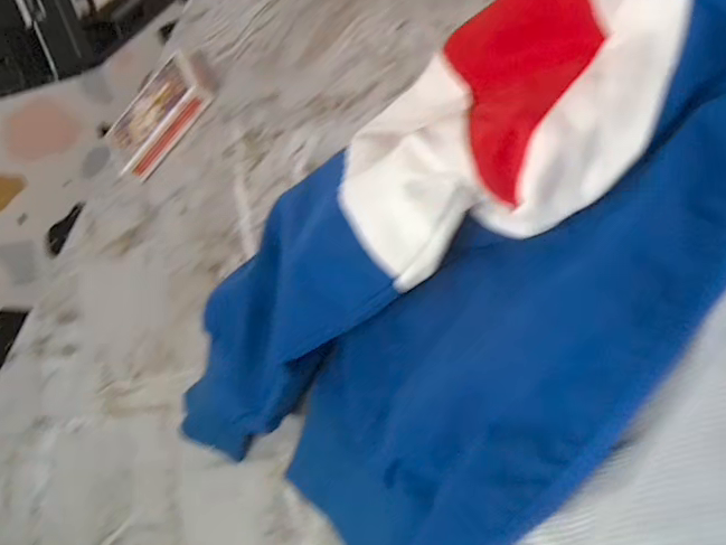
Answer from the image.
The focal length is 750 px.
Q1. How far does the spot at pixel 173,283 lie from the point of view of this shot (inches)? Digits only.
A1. 22.7

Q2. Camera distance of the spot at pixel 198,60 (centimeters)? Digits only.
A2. 66.5

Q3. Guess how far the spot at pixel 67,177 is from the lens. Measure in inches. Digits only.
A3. 30.0

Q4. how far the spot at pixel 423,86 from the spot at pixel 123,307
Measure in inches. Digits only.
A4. 11.2

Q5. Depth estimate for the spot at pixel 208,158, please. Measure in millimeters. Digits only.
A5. 606

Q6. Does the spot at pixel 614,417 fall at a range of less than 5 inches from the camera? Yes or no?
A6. no

